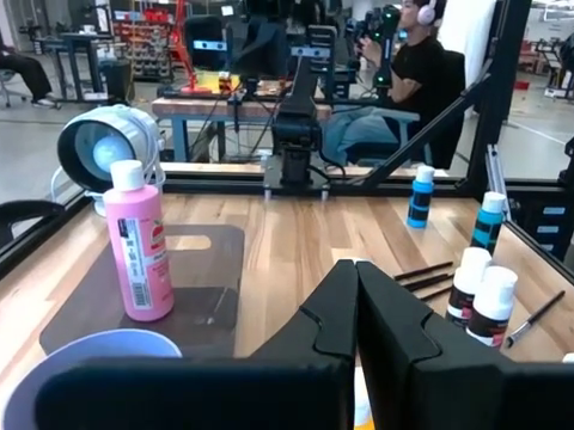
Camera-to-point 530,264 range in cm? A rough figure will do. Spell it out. Fifty-three centimetres.
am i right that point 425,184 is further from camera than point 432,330 Yep.
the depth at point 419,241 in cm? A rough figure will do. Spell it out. Sixty centimetres.
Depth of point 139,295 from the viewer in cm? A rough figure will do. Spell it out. Forty centimetres.
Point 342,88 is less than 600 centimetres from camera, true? Yep.
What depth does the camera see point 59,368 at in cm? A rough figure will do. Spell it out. Twenty-one centimetres.
